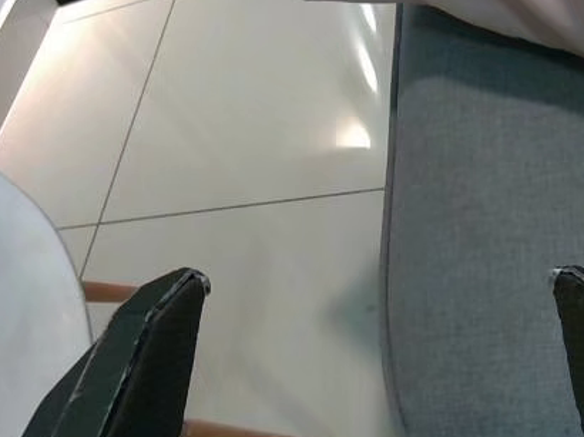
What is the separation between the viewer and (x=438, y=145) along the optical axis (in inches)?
12.80

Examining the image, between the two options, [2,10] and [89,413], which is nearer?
[89,413]

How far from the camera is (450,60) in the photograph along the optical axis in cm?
35.4

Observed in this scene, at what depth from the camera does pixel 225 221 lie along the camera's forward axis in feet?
3.188

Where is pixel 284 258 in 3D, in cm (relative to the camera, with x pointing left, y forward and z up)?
(1.1, 87.8, -6.0)

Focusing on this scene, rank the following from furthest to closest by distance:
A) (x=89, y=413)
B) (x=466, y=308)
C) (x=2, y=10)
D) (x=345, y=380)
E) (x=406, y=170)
(x=2, y=10), (x=345, y=380), (x=406, y=170), (x=466, y=308), (x=89, y=413)

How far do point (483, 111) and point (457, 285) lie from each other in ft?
0.351

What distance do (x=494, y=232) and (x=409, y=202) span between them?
2.19 inches

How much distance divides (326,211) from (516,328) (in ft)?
2.163

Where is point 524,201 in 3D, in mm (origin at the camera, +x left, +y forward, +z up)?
(-114, 277, 8)

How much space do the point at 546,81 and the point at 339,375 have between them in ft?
1.671

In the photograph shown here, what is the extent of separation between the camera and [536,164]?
285 mm

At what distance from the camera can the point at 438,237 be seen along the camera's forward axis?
11.50 inches

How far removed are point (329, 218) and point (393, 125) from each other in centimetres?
51.9

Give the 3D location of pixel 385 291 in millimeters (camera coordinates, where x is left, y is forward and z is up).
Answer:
(-49, 301, -38)

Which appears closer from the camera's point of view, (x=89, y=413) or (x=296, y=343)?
(x=89, y=413)

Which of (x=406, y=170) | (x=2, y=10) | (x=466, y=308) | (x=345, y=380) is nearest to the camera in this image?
(x=466, y=308)

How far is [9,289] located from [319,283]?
533 millimetres

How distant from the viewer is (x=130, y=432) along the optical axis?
0.075m

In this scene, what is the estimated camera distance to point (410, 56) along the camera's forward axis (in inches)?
15.13

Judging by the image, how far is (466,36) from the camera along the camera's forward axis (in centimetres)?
35.6

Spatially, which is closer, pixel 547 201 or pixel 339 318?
pixel 547 201

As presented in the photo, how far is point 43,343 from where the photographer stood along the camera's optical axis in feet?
1.034
